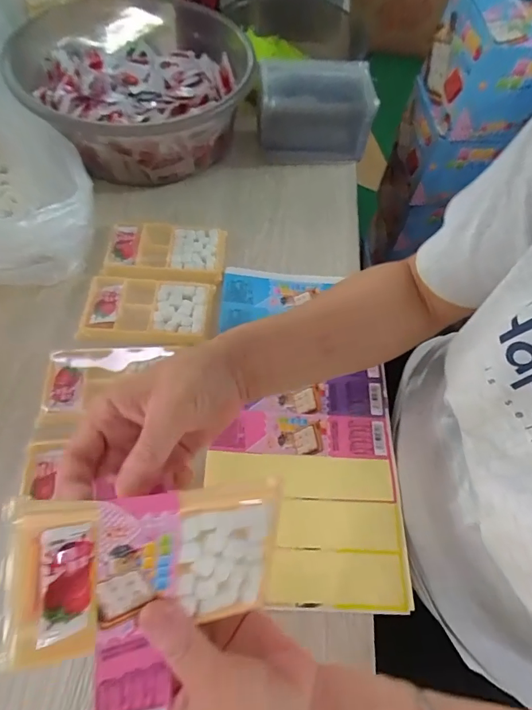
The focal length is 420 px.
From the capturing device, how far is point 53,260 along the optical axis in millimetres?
432

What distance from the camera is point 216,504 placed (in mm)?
218

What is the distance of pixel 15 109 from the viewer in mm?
447

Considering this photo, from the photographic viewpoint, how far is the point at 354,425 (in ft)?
1.331

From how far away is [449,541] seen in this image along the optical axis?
0.339m

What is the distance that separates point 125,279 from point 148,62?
1.234ft

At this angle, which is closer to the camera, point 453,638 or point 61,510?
point 61,510

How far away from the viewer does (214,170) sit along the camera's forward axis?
23.07 inches

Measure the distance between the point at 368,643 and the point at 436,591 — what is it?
3.00 inches

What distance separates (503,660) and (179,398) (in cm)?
34.2

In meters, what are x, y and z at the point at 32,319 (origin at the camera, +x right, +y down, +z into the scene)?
(-0.248, -0.037, 0.442)

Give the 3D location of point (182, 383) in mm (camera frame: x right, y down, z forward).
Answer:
(-49, 17, 246)

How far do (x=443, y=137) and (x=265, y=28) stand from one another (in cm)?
37.7

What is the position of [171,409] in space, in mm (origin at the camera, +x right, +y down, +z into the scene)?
(-53, 31, 236)

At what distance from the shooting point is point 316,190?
0.629 metres

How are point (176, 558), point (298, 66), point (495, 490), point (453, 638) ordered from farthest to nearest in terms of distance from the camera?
point (298, 66), point (453, 638), point (495, 490), point (176, 558)

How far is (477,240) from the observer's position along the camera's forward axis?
291 mm

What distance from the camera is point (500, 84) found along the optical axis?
1.891 feet

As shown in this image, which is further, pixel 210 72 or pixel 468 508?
pixel 210 72

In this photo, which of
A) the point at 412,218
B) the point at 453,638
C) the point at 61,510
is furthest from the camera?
the point at 412,218

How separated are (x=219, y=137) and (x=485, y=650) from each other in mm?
597

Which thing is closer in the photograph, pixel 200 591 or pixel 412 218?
pixel 200 591

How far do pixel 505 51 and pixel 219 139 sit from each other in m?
0.390
